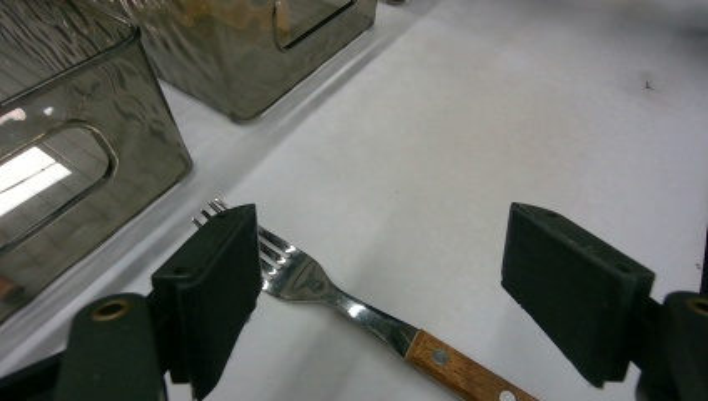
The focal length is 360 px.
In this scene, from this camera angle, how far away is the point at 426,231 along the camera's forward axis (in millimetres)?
179

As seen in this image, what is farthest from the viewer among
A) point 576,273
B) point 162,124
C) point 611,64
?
point 611,64

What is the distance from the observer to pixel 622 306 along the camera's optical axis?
66mm

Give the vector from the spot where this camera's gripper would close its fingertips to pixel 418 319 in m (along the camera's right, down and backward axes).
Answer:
(0.018, 0.043, -0.040)

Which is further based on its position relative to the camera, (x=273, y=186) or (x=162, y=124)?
(x=273, y=186)

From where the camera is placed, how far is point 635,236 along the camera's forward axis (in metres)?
0.184

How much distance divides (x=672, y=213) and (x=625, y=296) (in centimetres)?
17.8

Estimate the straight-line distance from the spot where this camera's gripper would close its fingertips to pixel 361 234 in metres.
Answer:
0.064

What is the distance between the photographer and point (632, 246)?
0.180 meters

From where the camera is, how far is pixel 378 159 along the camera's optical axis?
20.5 cm

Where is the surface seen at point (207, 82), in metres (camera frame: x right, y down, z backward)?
(-0.081, -0.066, -0.201)

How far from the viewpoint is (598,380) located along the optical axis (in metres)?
0.071

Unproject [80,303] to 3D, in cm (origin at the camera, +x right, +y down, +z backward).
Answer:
(-11.4, 4.3, -14.9)

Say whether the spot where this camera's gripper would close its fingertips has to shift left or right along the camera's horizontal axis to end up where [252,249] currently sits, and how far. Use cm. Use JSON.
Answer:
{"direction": "left", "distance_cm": 3.5}

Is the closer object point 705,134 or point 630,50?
point 705,134

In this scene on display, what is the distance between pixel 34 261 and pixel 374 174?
0.152 metres

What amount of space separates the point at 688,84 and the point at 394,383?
12.00 inches

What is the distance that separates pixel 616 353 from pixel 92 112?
16.8 cm

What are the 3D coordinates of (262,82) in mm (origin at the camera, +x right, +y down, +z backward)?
(-51, -67, -205)

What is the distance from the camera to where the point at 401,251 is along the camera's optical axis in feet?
0.565

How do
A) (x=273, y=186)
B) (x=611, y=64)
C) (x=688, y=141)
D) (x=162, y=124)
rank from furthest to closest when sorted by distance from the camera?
1. (x=611, y=64)
2. (x=688, y=141)
3. (x=273, y=186)
4. (x=162, y=124)

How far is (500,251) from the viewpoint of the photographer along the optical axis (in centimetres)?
17.5

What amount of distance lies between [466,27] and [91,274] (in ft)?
0.993

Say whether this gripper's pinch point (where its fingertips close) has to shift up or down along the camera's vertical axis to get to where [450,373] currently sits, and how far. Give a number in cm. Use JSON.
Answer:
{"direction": "down", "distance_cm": 5.7}

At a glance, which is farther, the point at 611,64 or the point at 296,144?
the point at 611,64

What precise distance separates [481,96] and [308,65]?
11.7cm

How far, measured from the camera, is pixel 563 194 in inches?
7.76
